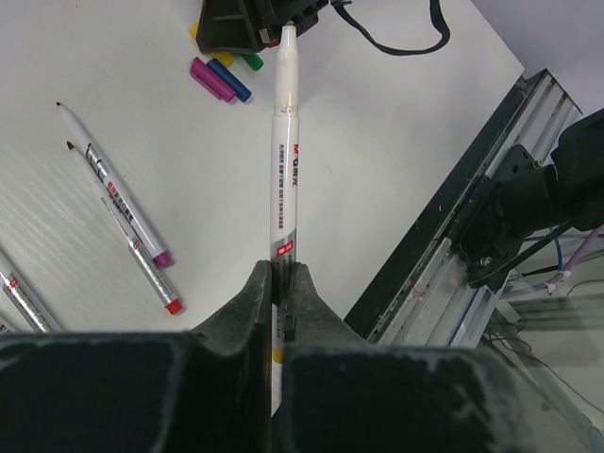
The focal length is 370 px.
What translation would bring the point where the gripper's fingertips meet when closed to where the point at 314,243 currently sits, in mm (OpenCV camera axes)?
(10, -6, 161)

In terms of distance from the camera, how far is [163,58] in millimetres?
294

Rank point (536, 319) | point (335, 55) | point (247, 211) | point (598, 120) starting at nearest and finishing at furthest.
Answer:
1. point (247, 211)
2. point (598, 120)
3. point (335, 55)
4. point (536, 319)

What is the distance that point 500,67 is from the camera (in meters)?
0.519

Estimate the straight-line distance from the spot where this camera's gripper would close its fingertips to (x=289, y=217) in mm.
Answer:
27

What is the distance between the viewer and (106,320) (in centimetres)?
23.0

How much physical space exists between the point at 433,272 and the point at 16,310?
33.2 cm

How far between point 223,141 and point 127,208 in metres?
0.094

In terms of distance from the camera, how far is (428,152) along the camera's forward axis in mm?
404

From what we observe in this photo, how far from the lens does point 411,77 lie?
42.4cm

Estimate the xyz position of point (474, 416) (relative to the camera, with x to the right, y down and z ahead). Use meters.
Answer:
(0.014, 0.015, 0.030)

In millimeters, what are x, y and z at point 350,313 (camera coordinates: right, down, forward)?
(42, 72, 313)

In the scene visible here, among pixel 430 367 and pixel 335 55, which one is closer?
pixel 430 367

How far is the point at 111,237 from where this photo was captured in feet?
0.799

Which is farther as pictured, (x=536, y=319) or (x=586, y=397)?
(x=536, y=319)

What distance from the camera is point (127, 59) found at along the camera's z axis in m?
0.281

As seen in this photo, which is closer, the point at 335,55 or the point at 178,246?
the point at 178,246

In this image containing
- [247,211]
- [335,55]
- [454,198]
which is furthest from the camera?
[454,198]

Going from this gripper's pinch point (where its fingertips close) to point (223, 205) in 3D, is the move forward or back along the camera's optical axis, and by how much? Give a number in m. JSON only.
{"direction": "forward", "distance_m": 0.134}

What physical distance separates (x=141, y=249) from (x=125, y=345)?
0.228m

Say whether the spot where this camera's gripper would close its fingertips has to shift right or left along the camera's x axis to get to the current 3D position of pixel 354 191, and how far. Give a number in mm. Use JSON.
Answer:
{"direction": "right", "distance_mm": 48}

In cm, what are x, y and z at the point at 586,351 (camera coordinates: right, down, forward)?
(69.4, 29.8, 88.7)

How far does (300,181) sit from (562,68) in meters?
0.499

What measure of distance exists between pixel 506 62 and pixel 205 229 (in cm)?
50.9

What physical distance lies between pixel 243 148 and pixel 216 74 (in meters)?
0.065

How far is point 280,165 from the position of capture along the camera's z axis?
131 millimetres

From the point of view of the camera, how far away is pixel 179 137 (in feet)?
0.928
